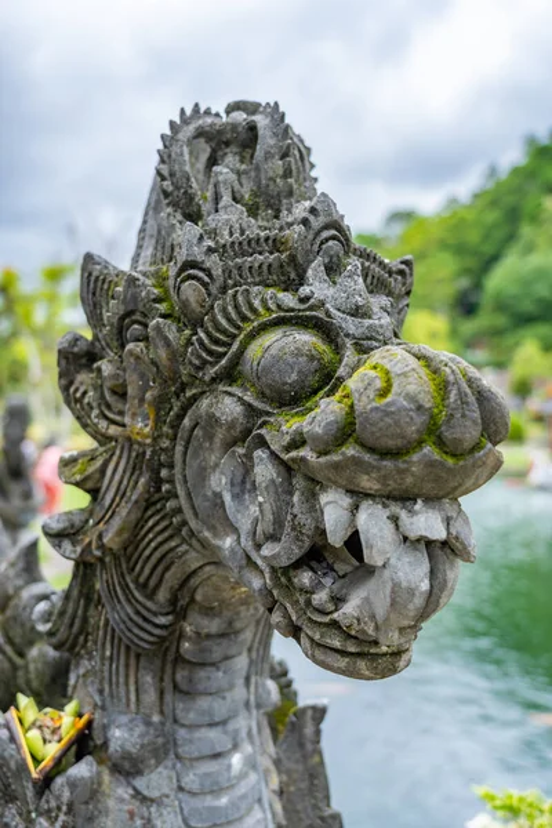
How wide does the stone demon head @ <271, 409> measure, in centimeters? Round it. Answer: approximately 49 cm
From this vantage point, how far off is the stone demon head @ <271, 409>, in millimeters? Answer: approximately 1224 mm
